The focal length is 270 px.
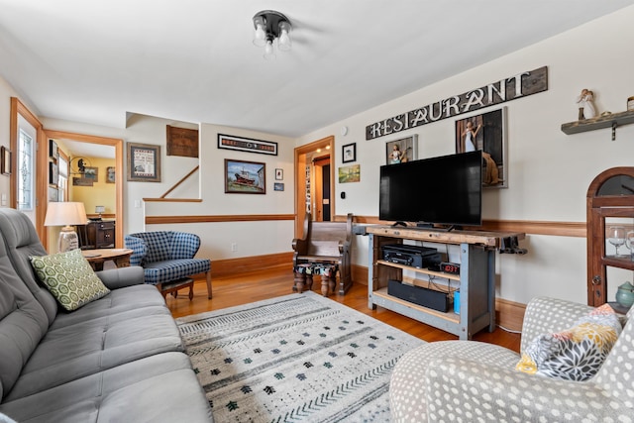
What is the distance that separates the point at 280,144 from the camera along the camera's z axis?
4.57 metres

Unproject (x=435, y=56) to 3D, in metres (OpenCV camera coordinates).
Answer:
(0.95, -1.24, 2.14)

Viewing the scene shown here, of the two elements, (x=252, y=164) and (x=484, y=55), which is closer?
(x=484, y=55)

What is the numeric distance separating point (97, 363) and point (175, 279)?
1687 millimetres

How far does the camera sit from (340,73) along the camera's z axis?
2410 millimetres

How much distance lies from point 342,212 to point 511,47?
2458 millimetres

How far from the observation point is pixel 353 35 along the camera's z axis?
186 cm

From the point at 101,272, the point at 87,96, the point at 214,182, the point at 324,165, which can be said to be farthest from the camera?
the point at 324,165

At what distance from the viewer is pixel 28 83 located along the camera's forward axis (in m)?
2.52

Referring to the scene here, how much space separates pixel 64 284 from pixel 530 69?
3.47m

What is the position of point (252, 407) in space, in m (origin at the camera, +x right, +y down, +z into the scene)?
(-0.32, 0.95, 1.30)

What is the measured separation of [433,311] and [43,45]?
3543 mm

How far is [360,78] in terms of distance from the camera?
2.51 m

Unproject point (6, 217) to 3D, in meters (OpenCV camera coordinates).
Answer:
(-1.67, 0.03, 1.44)

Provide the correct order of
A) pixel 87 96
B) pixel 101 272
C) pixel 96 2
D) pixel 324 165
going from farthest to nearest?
1. pixel 324 165
2. pixel 87 96
3. pixel 101 272
4. pixel 96 2

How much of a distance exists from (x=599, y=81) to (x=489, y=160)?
748mm

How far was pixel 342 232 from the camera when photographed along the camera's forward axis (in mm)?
3488

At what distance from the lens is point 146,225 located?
348 cm

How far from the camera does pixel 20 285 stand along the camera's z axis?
4.23ft

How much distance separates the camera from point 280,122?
12.6 feet

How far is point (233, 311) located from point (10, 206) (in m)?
2.35

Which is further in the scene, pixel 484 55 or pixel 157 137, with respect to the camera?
pixel 157 137

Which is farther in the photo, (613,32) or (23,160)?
(23,160)
